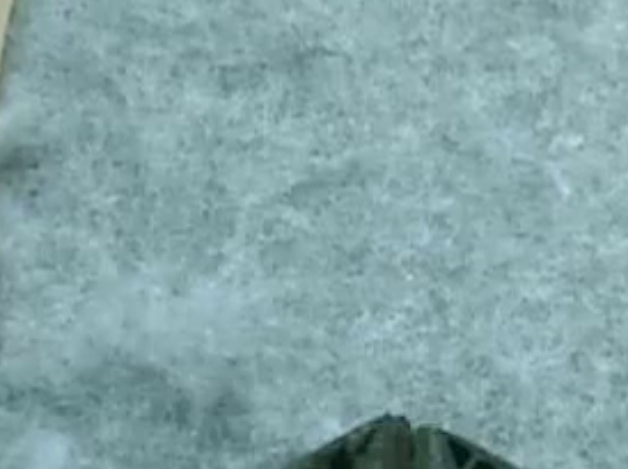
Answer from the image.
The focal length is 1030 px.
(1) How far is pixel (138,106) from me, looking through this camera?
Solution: Roughly 17.2 cm.
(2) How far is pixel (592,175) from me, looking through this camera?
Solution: Approximately 16.0 cm.
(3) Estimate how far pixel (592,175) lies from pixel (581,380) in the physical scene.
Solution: I'd say 3.3 cm.
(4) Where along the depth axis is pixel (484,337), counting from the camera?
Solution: 15.4 cm or so.
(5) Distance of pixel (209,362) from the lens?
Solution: About 15.7 cm.
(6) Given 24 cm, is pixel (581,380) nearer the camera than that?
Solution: yes
